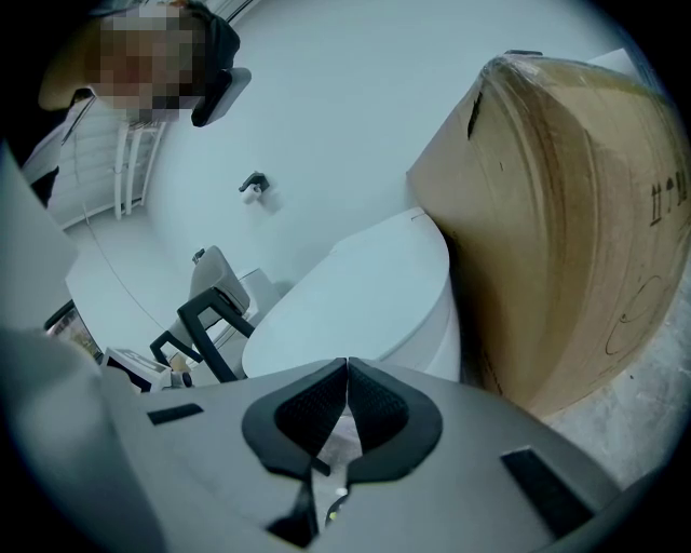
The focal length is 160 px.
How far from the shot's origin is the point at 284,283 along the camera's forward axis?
124.5 cm

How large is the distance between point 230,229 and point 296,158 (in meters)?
0.800

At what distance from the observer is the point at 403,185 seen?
72.0 cm

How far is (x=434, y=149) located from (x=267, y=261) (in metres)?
1.242

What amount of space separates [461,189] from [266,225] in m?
1.133

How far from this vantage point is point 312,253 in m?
1.044

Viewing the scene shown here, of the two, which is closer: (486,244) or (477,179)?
(477,179)

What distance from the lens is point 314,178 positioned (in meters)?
0.806

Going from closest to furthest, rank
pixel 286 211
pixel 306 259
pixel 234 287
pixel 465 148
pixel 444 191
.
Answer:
pixel 465 148
pixel 444 191
pixel 234 287
pixel 286 211
pixel 306 259

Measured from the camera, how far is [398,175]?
2.300ft

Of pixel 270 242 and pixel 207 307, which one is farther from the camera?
pixel 270 242

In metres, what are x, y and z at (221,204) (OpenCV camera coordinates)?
(-0.985, -0.571, 1.028)

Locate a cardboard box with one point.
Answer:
[560,205]

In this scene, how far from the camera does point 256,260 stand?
47.54 inches

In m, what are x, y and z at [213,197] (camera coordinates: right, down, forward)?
(-1.081, -0.647, 1.012)

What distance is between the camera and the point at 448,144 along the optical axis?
149 mm

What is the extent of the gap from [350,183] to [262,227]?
675 millimetres

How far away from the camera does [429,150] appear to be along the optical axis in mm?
233
